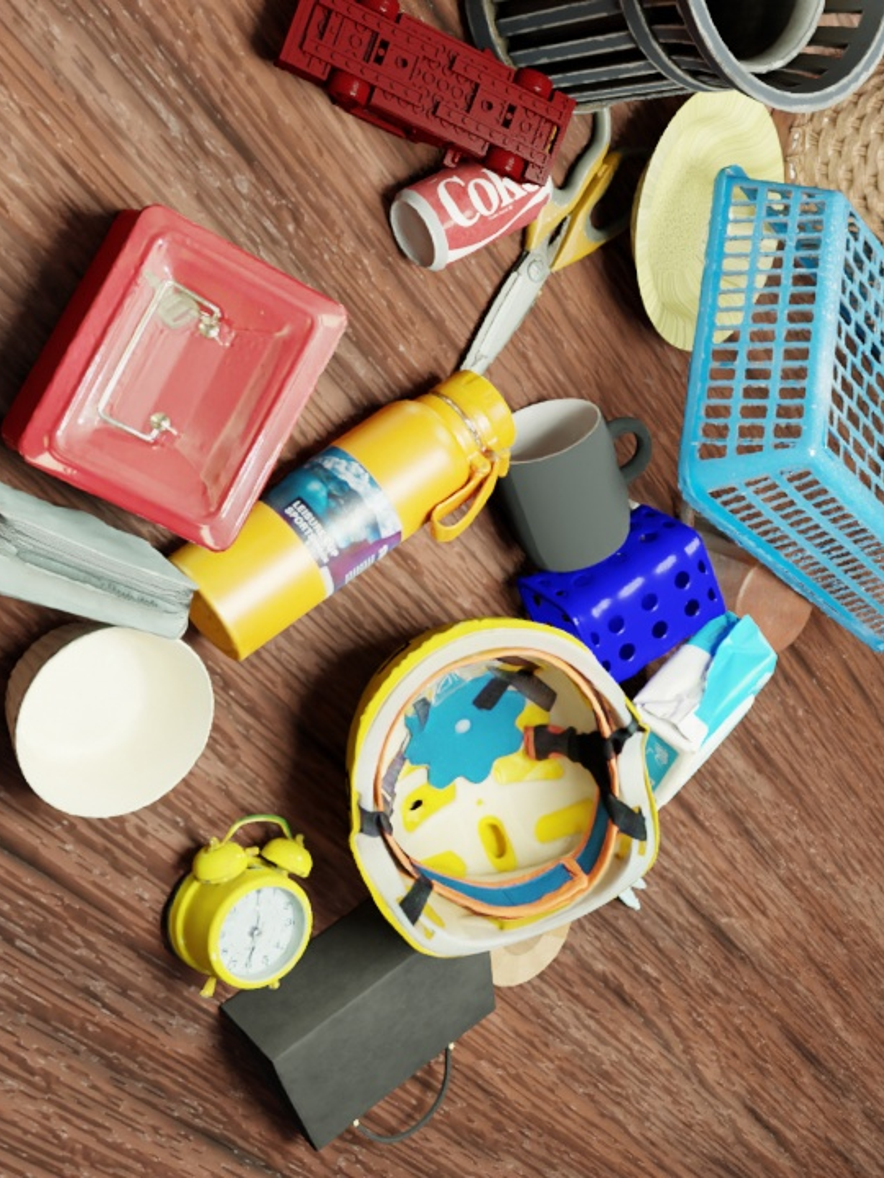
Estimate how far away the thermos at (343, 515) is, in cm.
94.2
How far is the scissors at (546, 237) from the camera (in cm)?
102.7
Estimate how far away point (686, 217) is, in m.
1.05
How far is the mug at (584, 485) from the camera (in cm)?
104.9
